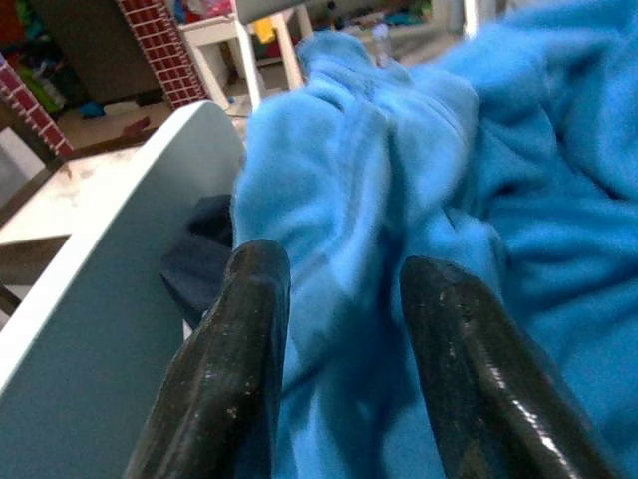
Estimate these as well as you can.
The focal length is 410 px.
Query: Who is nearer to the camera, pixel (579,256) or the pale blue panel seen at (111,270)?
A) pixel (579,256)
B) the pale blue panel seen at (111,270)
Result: A) pixel (579,256)
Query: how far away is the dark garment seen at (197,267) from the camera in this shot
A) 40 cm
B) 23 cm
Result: B) 23 cm
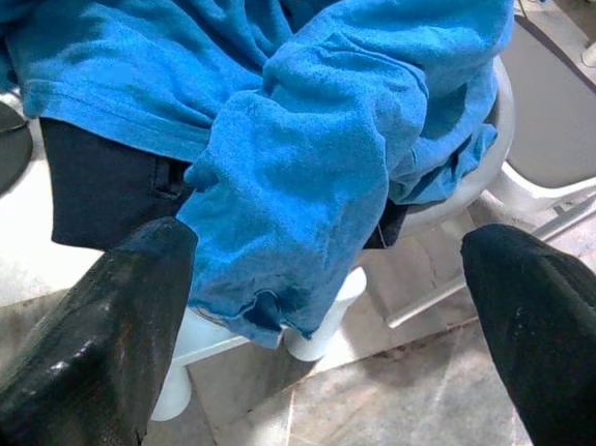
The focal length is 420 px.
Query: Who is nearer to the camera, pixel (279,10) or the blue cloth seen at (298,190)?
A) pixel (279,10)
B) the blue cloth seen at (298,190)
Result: B) the blue cloth seen at (298,190)
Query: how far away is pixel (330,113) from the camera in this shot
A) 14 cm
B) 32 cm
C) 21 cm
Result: A) 14 cm
